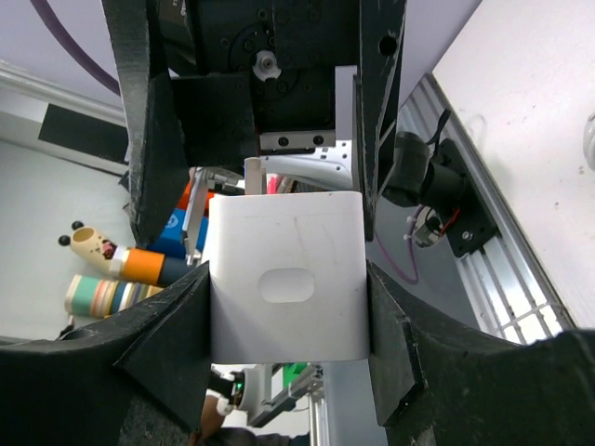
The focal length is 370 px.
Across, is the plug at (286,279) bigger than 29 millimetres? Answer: yep
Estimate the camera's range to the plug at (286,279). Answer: Its depth is about 119 millimetres.
